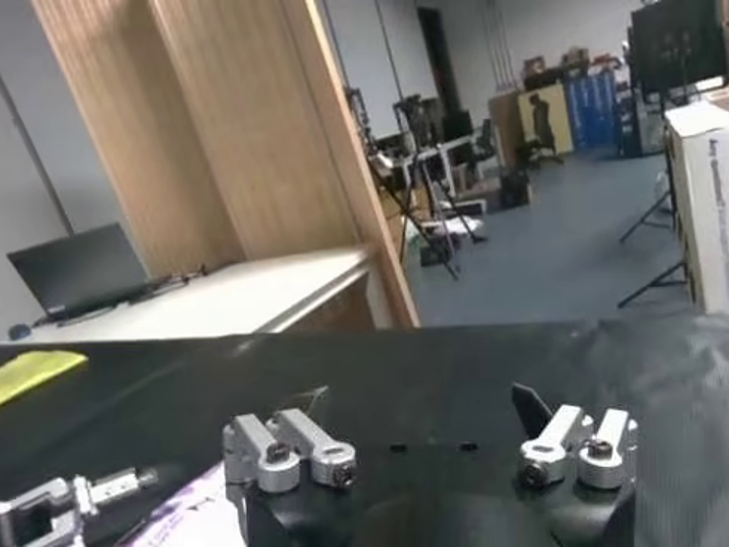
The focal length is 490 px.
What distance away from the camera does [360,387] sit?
1.883 ft

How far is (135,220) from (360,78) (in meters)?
4.66

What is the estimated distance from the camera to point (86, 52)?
2.10m

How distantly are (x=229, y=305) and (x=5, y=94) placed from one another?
3107mm

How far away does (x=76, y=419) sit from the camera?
0.77 m

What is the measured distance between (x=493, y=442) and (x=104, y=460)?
47.7 cm

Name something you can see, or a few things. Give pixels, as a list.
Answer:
- T-shirt (189, 520)

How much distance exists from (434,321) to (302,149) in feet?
4.87

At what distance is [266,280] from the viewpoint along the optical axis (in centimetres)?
137.5

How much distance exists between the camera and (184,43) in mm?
1733

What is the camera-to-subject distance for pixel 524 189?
5162mm

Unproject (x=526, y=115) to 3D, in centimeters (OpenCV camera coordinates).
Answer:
(219.6, -213.8, 649.2)

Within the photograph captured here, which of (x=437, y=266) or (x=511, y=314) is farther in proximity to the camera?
(x=437, y=266)

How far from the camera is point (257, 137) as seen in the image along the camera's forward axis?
175.5 centimetres

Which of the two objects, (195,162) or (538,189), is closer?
(195,162)

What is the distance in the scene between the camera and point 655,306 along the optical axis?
2123mm

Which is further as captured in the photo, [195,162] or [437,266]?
[437,266]

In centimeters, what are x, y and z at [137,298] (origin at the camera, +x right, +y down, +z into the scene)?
(-76.4, 8.3, 170.2)
